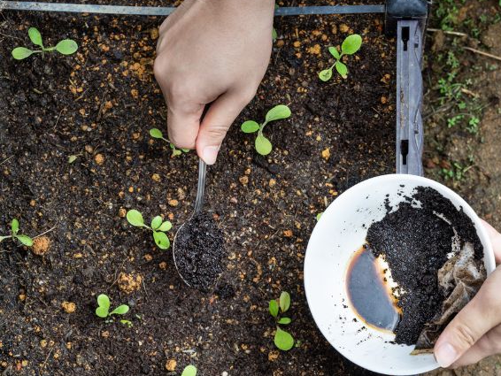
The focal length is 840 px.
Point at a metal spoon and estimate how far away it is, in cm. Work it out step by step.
Pixel: (194, 212)
Edge pixels: (180, 278), (205, 163)
Size in pixels = √((205 - 180)² + (278 - 163)²) = 118 px
Physical size ≈ 8.8 cm
Distance = focal length × physical size / size in pixels = 840 × 8.8 / 118 = 62.6 cm
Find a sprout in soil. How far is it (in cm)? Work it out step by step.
Pixel: (38, 42)
Edge pixels: (12, 49), (77, 45)
Size in pixels = √((77 - 12)² + (49 - 45)²) = 65 px
Physical size ≈ 4.9 cm
Distance = focal length × physical size / size in pixels = 840 × 4.9 / 65 = 63.3 cm
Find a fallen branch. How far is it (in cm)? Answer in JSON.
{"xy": [487, 53], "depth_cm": 72.6}
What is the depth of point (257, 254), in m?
0.64
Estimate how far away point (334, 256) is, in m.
0.62
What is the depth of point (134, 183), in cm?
63.8
